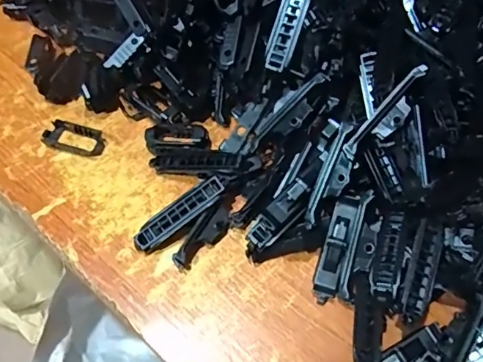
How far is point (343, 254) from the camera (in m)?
0.34
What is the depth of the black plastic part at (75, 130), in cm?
40.4
